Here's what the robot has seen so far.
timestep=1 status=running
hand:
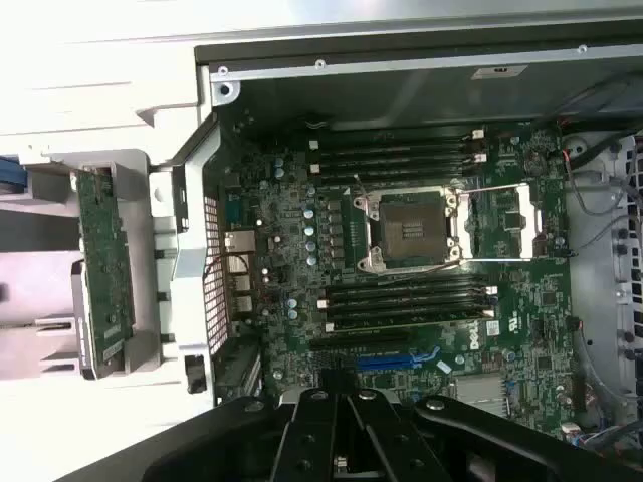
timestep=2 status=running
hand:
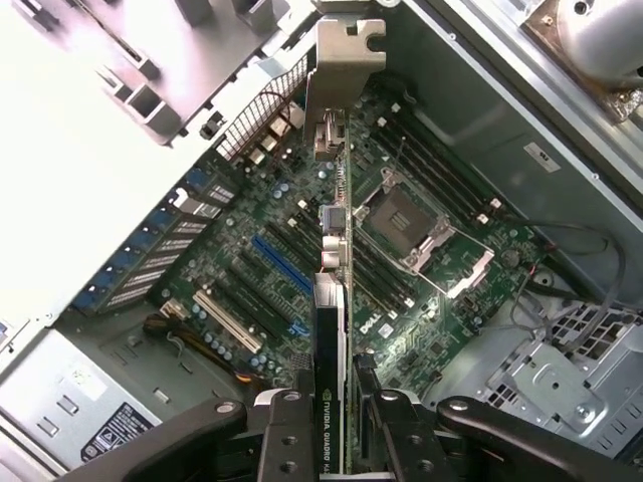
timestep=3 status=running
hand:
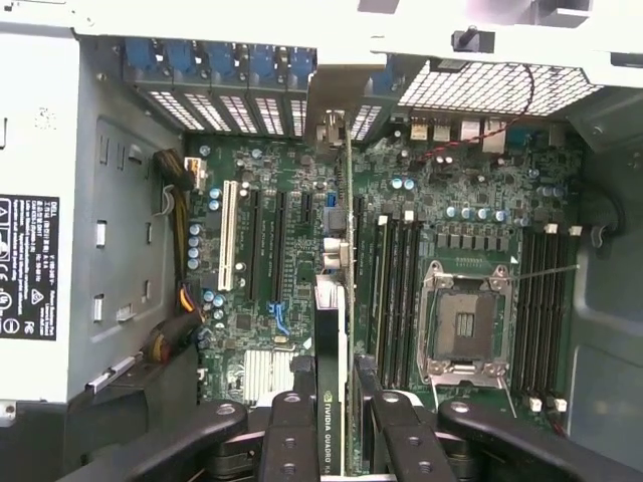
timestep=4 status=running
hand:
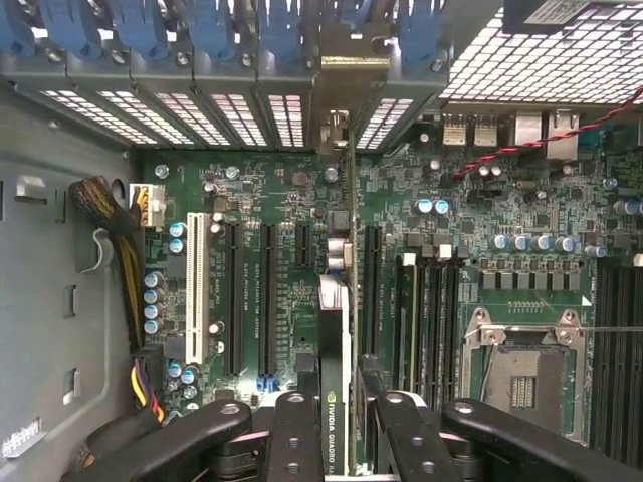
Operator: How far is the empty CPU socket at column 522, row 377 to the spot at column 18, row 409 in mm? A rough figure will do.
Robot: Close to 254mm.
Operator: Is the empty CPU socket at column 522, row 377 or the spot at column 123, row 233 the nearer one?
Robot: the spot at column 123, row 233
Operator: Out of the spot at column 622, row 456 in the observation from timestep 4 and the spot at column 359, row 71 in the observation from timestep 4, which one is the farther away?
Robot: the spot at column 622, row 456 in the observation from timestep 4
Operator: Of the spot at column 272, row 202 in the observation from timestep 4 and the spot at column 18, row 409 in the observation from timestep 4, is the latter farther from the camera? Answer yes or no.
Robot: no
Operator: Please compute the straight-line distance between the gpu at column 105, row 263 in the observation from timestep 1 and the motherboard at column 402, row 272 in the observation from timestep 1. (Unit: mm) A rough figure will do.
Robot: Around 245mm.
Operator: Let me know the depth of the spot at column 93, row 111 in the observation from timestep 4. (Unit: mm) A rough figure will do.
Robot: It's about 161mm away.
